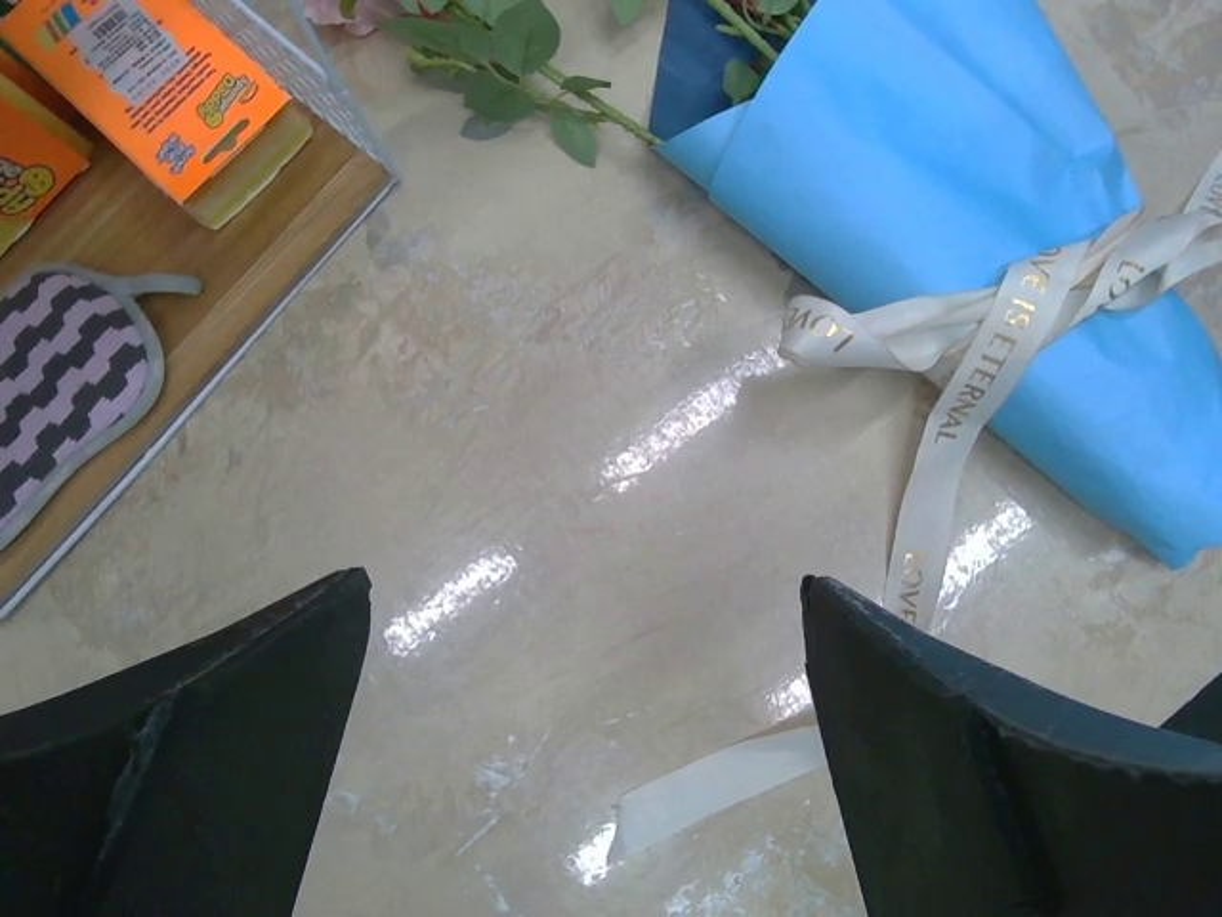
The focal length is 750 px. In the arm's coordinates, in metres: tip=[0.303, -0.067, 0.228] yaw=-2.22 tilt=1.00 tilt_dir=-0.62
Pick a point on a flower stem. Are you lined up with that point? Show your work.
Flower stem: pixel (548, 71)
Where the gripper would land if it went straight down: (623, 586)
Error right in the image ≈ -0.037 m
Error up in the image ≈ 0.257 m
Image right, in the arm's axes = (cos(yaw), sin(yaw)) = (cos(-2.22), sin(-2.22)) = (-0.605, -0.797)
Image up, in the arm's axes = (-sin(yaw), cos(yaw)) = (0.797, -0.605)
Move = error right × image right + error up × image up = -0.037 × (-0.605, -0.797) + 0.257 × (0.797, -0.605) = (0.227, -0.126) m
Target = tip + move = (0.303, -0.067) + (0.227, -0.126) = (0.530, -0.193) m
Length of the move = √(0.227² + (-0.126)²) = 0.260 m
Lined up (within 0.02 m)? 0.260 ≥ 0.02, so no
